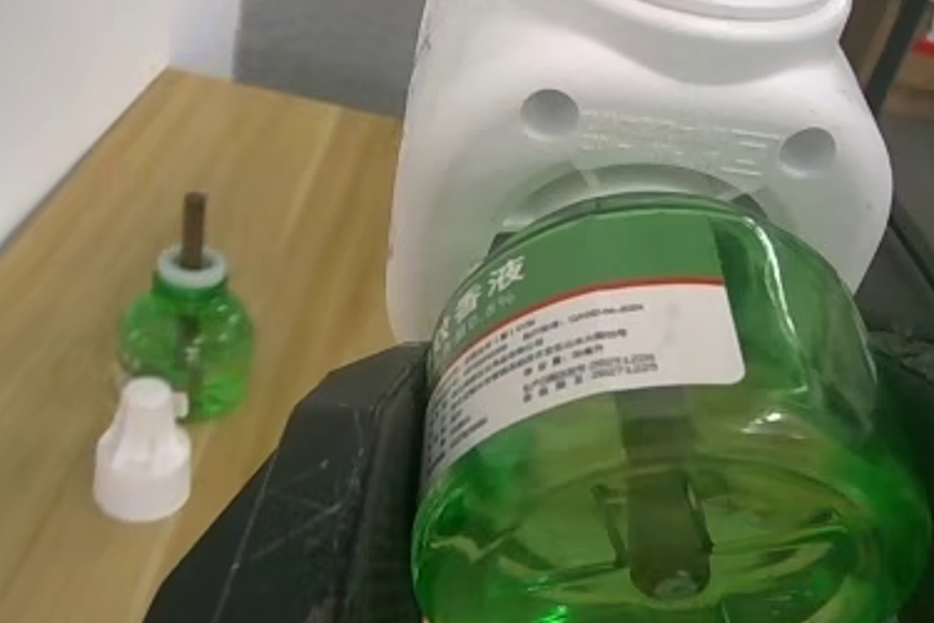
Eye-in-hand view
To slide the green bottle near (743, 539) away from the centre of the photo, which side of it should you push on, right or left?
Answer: left
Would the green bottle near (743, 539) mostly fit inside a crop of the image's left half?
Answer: no
